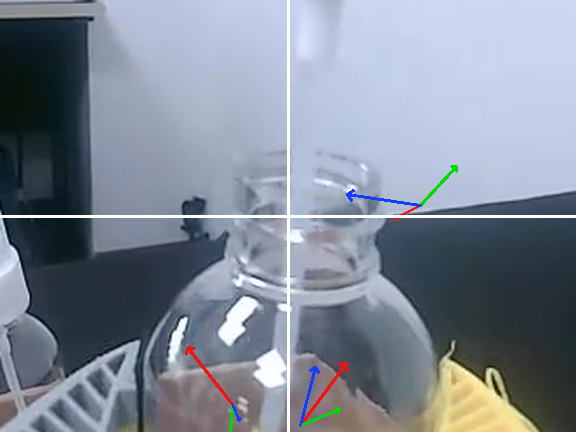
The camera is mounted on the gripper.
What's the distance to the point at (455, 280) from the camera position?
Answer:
52.4 cm
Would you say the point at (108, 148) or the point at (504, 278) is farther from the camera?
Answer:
the point at (108, 148)
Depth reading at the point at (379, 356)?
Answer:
10.9 cm
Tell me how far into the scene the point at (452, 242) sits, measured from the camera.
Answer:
58.0 cm
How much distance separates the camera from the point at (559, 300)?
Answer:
51.1 cm
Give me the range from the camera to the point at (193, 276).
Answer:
49.0 cm
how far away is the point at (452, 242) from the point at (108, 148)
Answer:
135.8 cm
